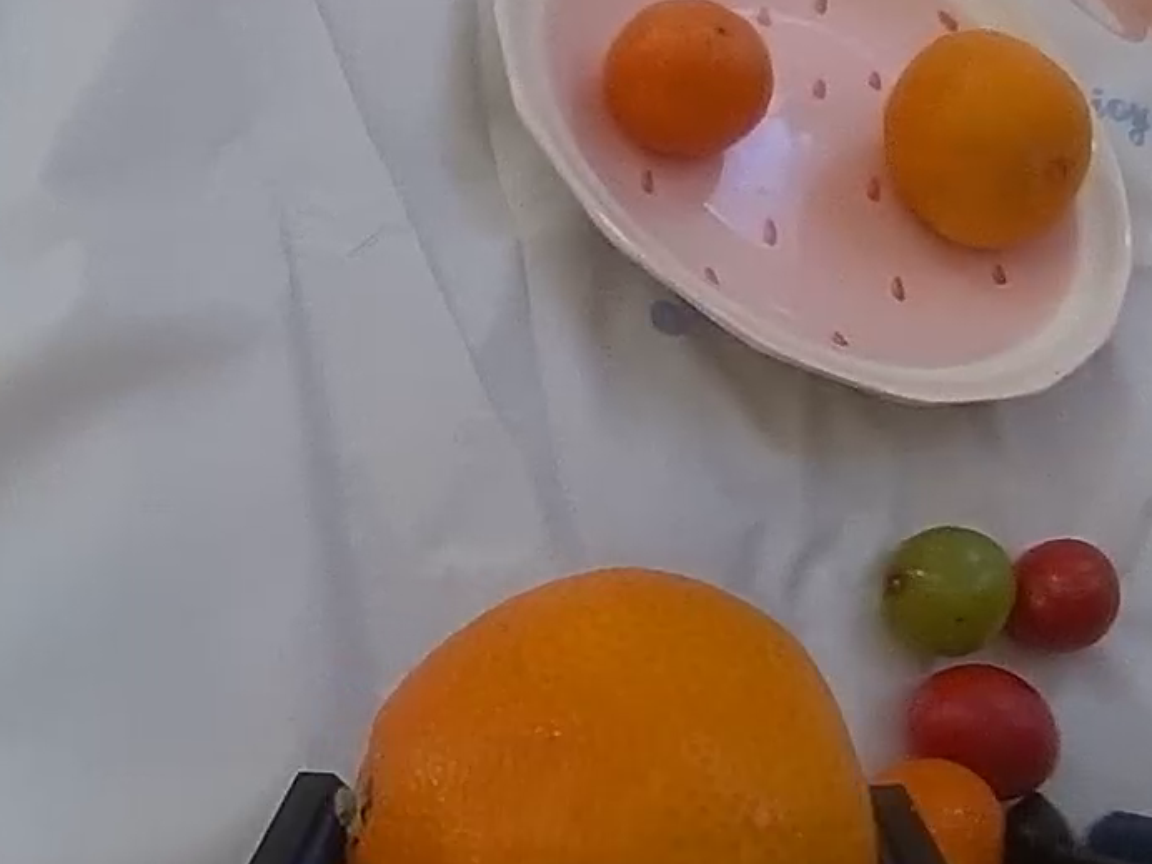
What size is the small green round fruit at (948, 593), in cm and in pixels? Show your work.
Actual span ~ 3.1 cm
Endpoints: (948, 526), (948, 656)
Span in the image = 656 - 526 = 130 px
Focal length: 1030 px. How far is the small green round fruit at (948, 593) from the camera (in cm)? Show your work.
Distance = focal length * actual span / span in the image = 1030 * 3.1 / 130 = 24.6 cm
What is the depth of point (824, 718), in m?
0.102
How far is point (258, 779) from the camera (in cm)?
17.7
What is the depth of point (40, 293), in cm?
18.3
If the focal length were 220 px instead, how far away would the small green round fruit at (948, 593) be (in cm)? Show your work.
Distance = focal length * actual span / span in the image = 220 * 3.1 / 130 = 5.2 cm
